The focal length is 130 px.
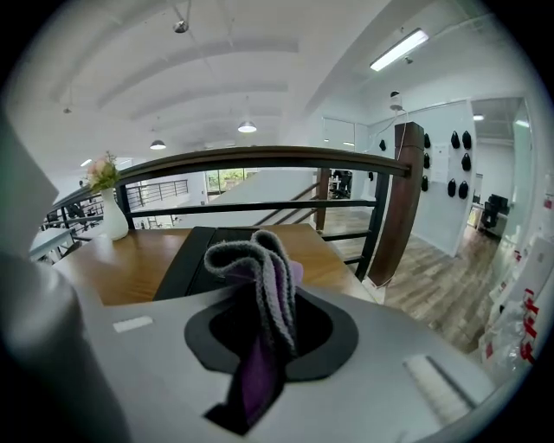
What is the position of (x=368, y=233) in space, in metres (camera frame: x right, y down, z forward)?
(0.606, 0.092, 0.746)

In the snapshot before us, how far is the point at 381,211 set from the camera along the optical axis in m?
0.675

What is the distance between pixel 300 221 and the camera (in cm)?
224.5

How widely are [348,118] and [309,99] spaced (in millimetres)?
1778

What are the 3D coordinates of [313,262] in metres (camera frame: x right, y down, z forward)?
(0.094, 0.105, 0.302)

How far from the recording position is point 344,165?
1.936ft

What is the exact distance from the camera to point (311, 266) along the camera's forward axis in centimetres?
29.2

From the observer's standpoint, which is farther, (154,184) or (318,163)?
(154,184)

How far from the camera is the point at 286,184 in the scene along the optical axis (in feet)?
7.108

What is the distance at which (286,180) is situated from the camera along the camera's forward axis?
2.174 meters

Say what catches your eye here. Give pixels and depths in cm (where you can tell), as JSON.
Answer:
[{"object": "folded cloth", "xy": [255, 260], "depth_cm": 8.2}, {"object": "telephone", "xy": [200, 256]}]

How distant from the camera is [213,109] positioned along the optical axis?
3.581m

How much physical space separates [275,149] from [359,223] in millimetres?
3278

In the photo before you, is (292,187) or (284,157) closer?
(284,157)

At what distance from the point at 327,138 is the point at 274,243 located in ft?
13.626

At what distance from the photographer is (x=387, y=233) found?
837mm

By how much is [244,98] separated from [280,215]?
4327mm

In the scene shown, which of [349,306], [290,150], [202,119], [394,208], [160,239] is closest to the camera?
[349,306]
